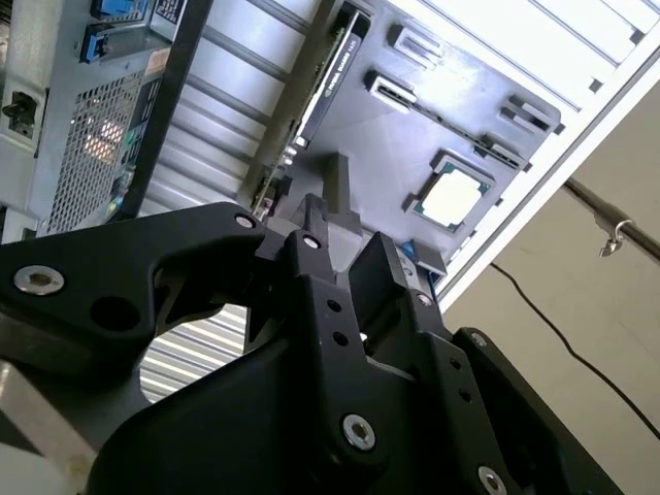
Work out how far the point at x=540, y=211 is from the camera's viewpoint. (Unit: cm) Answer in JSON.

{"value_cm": 134.0}

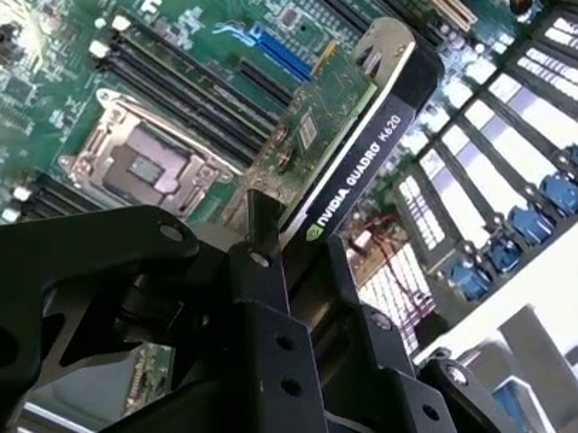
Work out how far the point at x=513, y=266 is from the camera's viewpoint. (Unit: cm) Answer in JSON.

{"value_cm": 27.3}

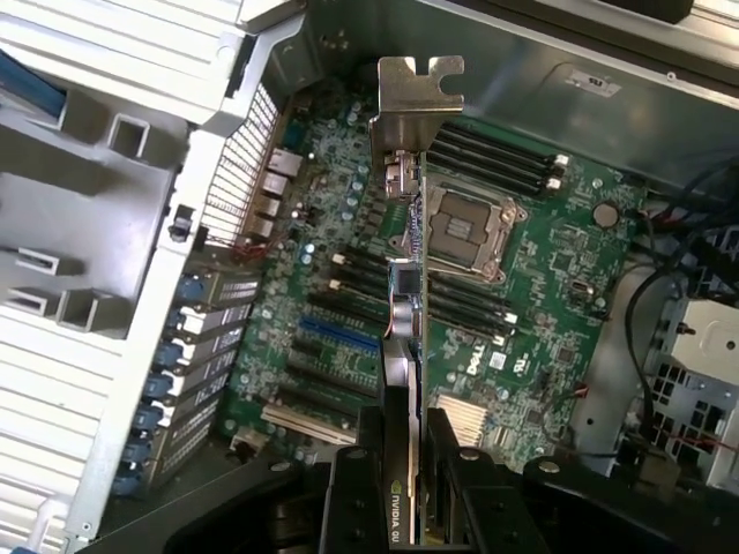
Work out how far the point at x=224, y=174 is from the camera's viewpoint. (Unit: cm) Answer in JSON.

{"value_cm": 28.4}

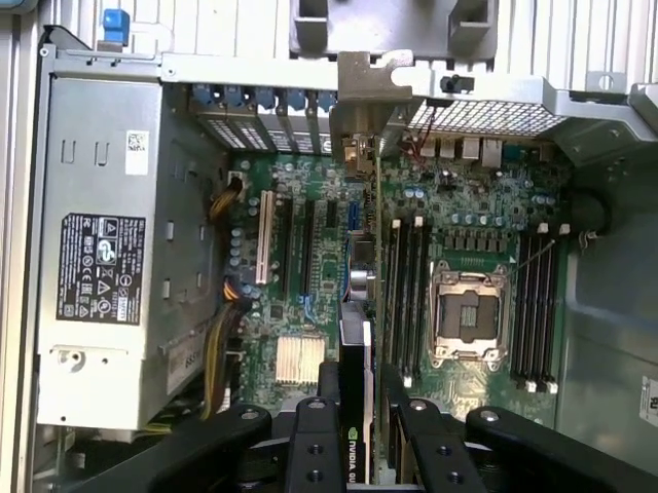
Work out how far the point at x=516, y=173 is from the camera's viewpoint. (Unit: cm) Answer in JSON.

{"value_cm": 38.2}

